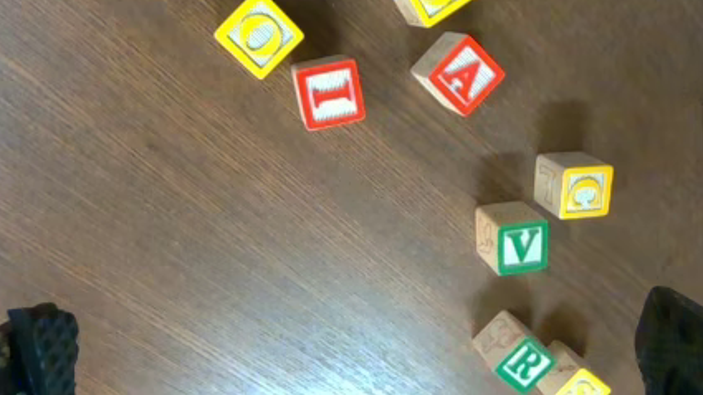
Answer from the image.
Of the two ends of the x-interval covering the yellow cube at (576, 390) and the yellow-faced cube at (260, 35), which, left or right, is set by the yellow-faced cube at (260, 35)?
1. left 2. right
Answer: 1
Using the usual image convention with the origin at the top-left corner, which has a greater row index: the yellow-faced cube at (260, 35) or the yellow cube at (576, 390)?
1. the yellow-faced cube 2. the yellow cube
Answer: 2
If the yellow-faced cube at (260, 35) were moved slightly leftward in the frame, would it get farther from the yellow cube at (576, 390) in the image?
1. yes 2. no
Answer: 1
A scan reads the image's pixels row by row starting from the top. Which does it reach first, the yellow cube at (576, 390) or the yellow-faced cube at (260, 35)?
1. the yellow-faced cube 2. the yellow cube
Answer: 1
